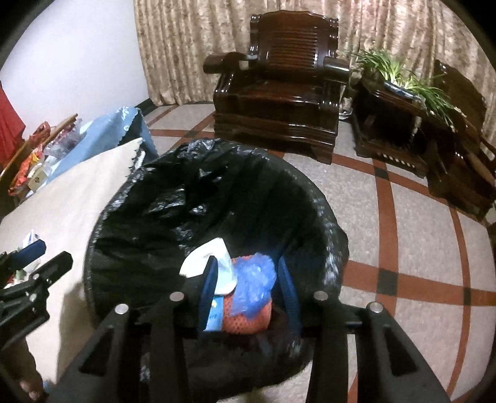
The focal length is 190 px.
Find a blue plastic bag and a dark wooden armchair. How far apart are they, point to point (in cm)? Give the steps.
Blue plastic bag: pixel (255, 273), depth: about 26.2 cm
Dark wooden armchair: pixel (283, 99), depth: about 89.2 cm
Offset across the image: about 71.3 cm
Depth offset = 89.2 - 26.2 = 63.0 cm
Total distance = sqrt(offset across the image^2 + depth offset^2) = sqrt(71.3^2 + 63.0^2) = 95.1 cm
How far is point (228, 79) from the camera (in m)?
0.984
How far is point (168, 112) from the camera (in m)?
1.872
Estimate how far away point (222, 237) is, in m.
0.333
